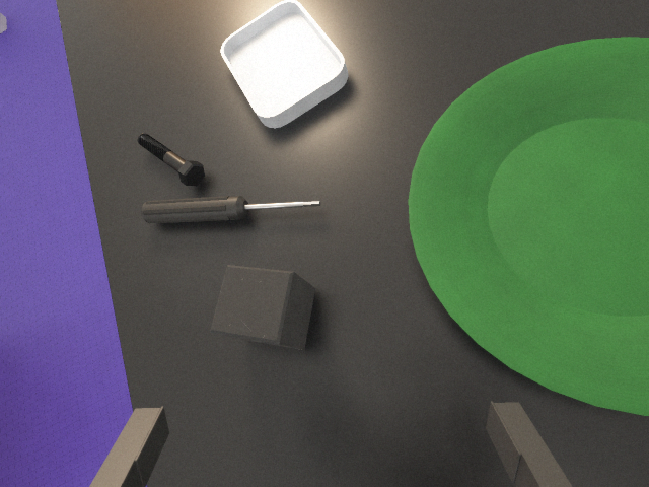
### Which object has the greater depth, the point at (412, 133) or the plate seen at (547, 218)? Tell me briefly.
It would be the point at (412, 133).

### Which object has the greater depth, the block seen at (264, 306) or the tray seen at (284, 63)? Tell me briefly.
It would be the tray.

### Which object has the greater depth, the screwdriver seen at (207, 209) or the point at (133, 32)? Tell me briefly.
It would be the point at (133, 32).

### Which object has the greater depth, the point at (380, 24) or the point at (485, 332)? Tell me briefly.
It would be the point at (380, 24).

### Which object has the greater depth, the bolt seen at (185, 167) or the point at (55, 245)? Tell me briefly.
It would be the point at (55, 245).

